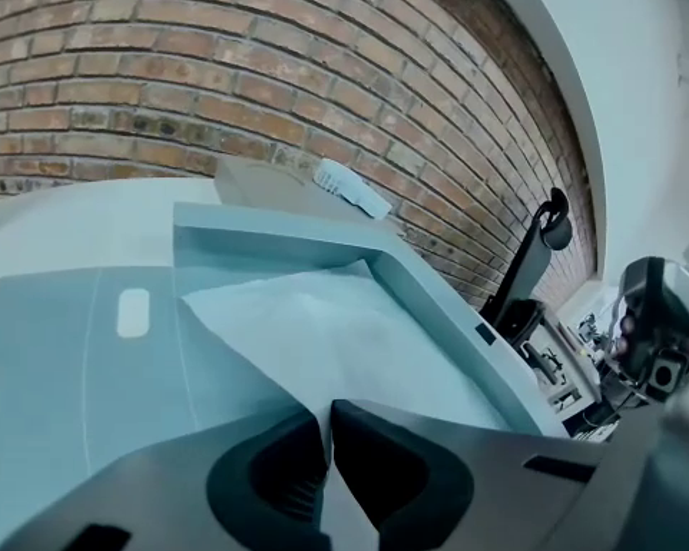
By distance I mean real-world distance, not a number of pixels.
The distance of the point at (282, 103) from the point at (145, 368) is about 48.8 centimeters.
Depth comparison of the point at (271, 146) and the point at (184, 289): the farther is the point at (271, 146).
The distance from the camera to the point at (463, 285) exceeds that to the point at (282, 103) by 62.0 centimeters.
